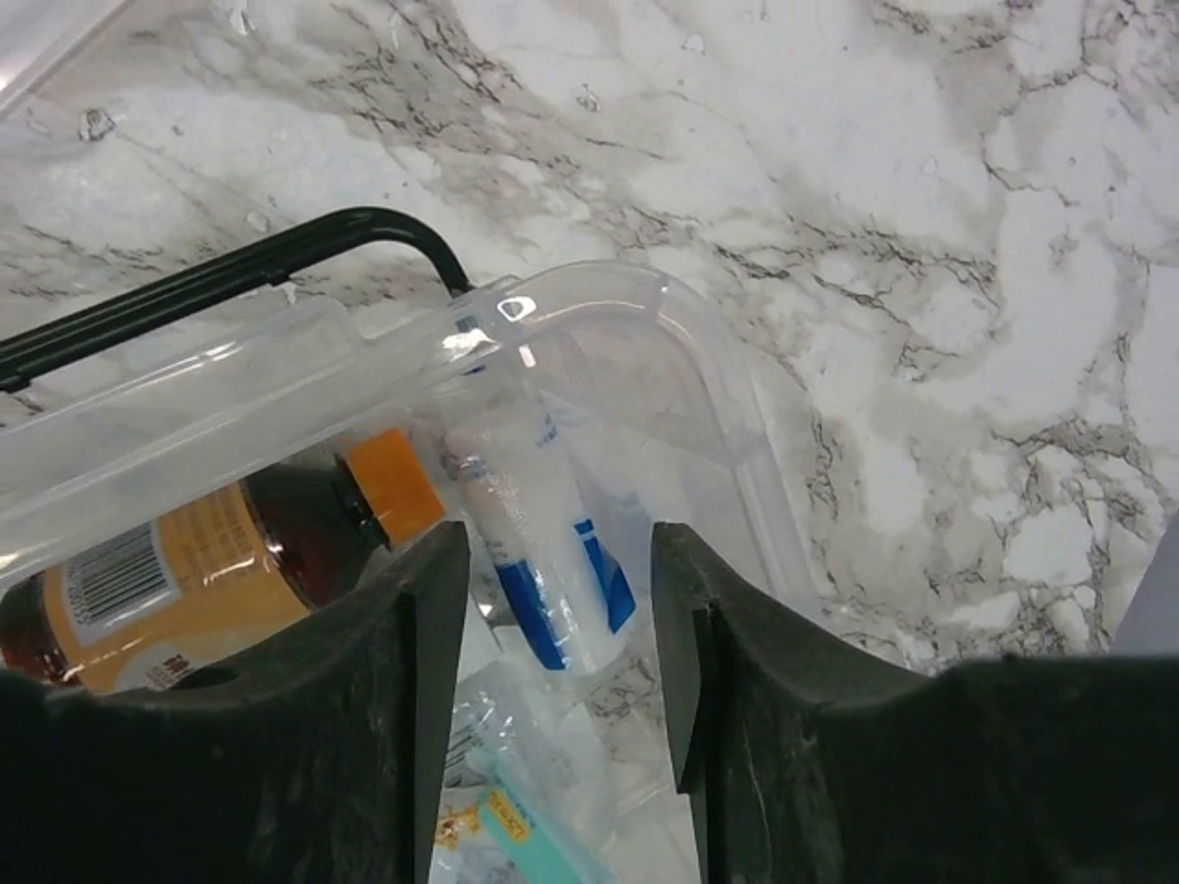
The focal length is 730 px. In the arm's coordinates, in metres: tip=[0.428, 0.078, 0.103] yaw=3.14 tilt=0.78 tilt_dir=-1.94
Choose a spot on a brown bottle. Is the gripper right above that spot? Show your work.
Brown bottle: at (177, 593)
Spot straight below the gripper: (499, 482)
Error right in the image ≈ -0.078 m
Error up in the image ≈ -0.017 m
Image right, in the arm's axes = (cos(yaw), sin(yaw)) = (cos(3.14), sin(3.14)) = (-1.000, 0.002)
Image up, in the arm's axes = (-sin(yaw), cos(yaw)) = (-0.002, -1.000)
Move = error right * image right + error up * image up = -0.078 * (-1.000, 0.002) + (-0.017) * (-0.002, -1.000) = (0.078, 0.017) m
Goal = tip + move = (0.428, 0.078) + (0.078, 0.017) = (0.506, 0.095) m
Distance to move = sqrt(0.078^2 + 0.017^2) = 0.080 m
Lined up (within 0.02 m)? 0.080 >= 0.02, so no
